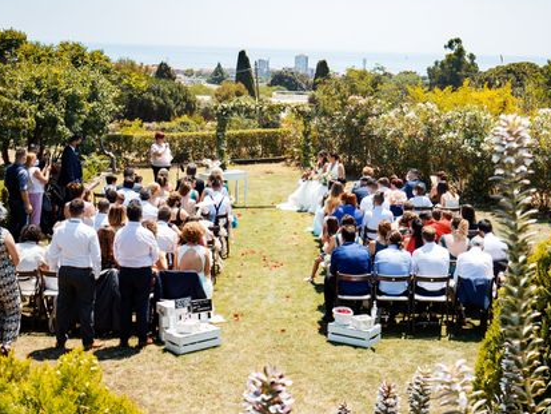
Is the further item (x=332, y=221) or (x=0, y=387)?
(x=332, y=221)

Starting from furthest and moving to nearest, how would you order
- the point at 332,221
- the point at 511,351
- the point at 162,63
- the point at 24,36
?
the point at 162,63 → the point at 24,36 → the point at 332,221 → the point at 511,351

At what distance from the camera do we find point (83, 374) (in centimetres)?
411

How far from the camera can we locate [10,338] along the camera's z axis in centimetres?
834

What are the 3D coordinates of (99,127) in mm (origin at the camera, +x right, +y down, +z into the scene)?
(-5463, -2480, 20476)

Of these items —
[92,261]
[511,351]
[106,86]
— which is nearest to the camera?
[511,351]

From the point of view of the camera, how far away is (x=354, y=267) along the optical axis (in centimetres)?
977

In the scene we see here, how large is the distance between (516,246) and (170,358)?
7590 millimetres

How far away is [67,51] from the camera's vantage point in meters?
30.1

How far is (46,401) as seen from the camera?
12.8 ft

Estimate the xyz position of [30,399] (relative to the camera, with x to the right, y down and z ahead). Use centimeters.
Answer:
(-143, 113, 395)

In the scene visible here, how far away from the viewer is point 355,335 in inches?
362

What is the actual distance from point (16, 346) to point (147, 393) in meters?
2.32

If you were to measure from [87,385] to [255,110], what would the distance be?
23.8 meters

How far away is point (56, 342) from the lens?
29.9ft

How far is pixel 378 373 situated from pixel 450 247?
11.0 ft

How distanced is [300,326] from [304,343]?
0.69 metres

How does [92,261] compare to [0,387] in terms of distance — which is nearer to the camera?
[0,387]

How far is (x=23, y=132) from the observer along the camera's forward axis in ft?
51.5

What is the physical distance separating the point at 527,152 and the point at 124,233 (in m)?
7.69

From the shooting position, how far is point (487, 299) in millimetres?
9575

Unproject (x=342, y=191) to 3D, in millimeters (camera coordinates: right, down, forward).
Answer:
(1380, -318, 13331)

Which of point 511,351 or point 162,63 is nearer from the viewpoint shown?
point 511,351
